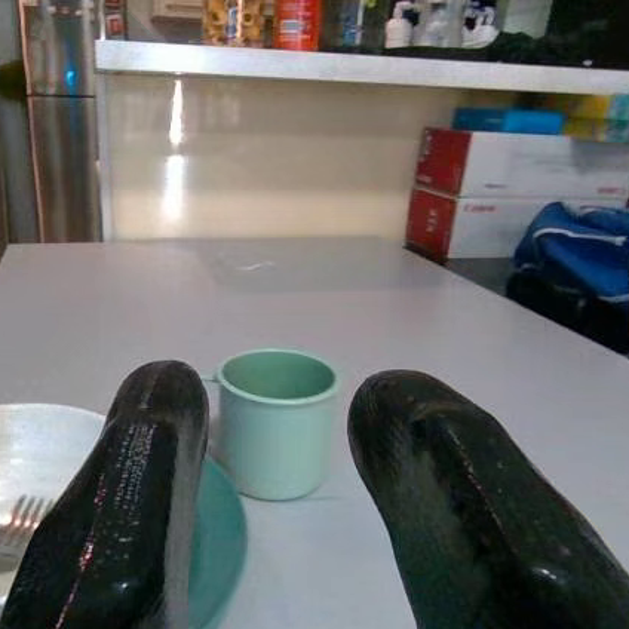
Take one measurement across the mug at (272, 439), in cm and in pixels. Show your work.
Real span ≈ 10.3 cm
Endpoints: (268, 500), (278, 349)
Span in the image = √((278 - 268)² + (500 - 349)²) = 151 px
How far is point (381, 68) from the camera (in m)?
0.839
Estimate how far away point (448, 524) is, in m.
0.068
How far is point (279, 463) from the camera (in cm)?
36.2
